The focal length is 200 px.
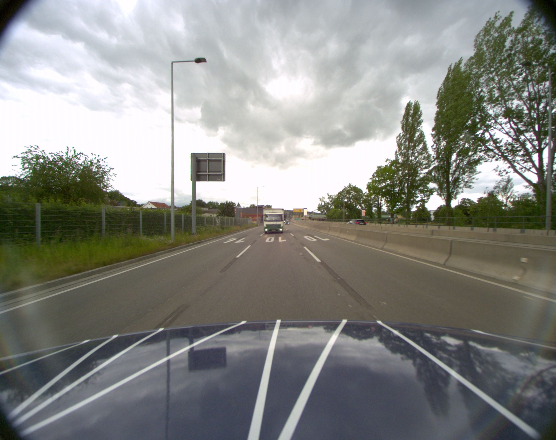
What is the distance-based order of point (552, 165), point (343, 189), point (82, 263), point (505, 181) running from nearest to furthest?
point (82, 263) < point (552, 165) < point (505, 181) < point (343, 189)

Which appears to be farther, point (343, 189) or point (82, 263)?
point (343, 189)

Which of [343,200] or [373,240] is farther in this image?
[343,200]

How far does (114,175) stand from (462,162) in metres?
47.7

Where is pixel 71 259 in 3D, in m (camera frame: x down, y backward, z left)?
(1.19, -6.19, 6.57)

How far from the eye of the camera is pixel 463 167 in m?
22.2

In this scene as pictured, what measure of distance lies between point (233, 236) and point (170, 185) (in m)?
10.7

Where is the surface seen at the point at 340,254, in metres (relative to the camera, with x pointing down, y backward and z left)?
(1.45, -8.88, -2.79)

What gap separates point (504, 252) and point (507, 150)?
68.0ft

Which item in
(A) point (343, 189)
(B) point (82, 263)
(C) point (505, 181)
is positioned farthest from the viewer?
(A) point (343, 189)

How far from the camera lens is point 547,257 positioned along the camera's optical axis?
3.85 metres

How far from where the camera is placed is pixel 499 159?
19.4 m

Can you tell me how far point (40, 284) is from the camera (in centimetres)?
484

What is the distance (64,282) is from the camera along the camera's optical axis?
5.34m

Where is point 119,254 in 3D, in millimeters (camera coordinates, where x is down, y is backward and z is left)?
(1233, -7566, 6184)

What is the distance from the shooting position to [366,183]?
3784cm

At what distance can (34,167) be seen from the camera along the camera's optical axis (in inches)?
975

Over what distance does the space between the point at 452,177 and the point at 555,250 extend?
2681 centimetres

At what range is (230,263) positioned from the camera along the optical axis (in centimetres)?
785

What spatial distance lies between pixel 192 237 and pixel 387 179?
33.0 meters

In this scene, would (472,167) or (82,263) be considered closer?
(82,263)

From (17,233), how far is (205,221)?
14528 millimetres

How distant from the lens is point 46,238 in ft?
26.8
